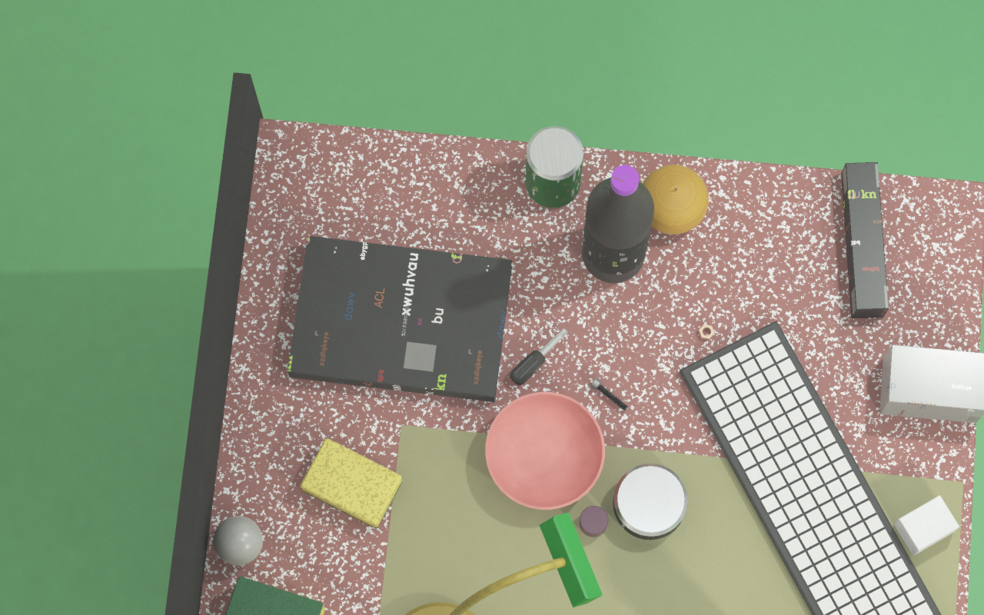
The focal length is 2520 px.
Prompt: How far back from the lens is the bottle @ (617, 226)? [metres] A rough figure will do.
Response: About 2.8 meters

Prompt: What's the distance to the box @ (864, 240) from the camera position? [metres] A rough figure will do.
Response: About 3.0 meters

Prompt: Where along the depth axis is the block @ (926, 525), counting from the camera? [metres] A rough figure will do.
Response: About 2.9 meters

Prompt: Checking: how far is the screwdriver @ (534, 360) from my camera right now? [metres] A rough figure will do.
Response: About 3.0 meters

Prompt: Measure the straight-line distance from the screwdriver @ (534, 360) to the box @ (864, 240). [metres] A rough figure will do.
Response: About 0.4 meters

